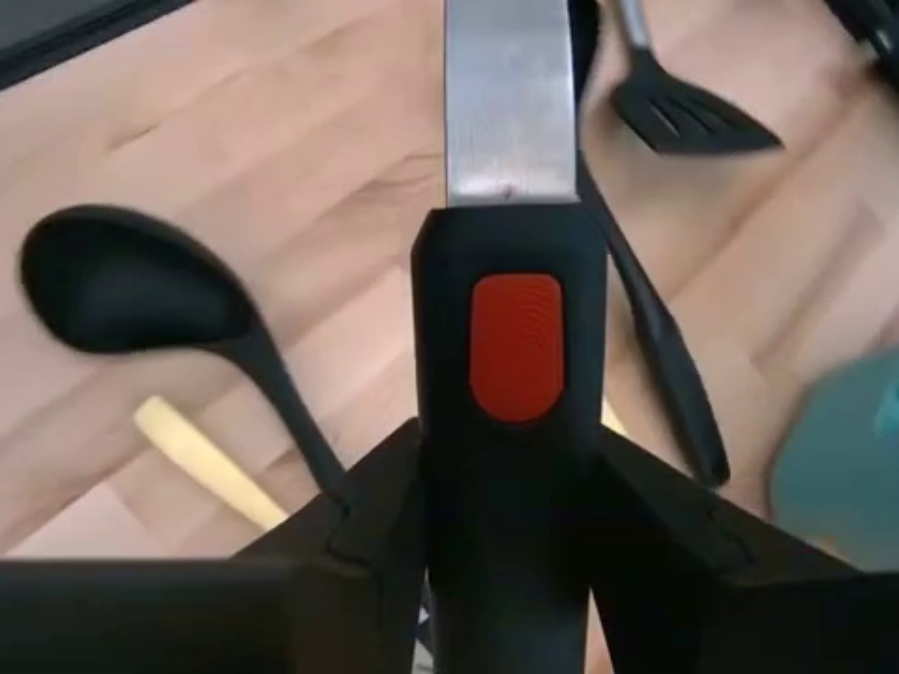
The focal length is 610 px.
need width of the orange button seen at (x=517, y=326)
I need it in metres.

0.012 m

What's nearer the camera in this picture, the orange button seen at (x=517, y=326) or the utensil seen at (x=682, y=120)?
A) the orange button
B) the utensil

A

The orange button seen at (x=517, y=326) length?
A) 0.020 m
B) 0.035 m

A

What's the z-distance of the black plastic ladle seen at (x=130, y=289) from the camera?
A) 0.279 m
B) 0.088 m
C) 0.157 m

A

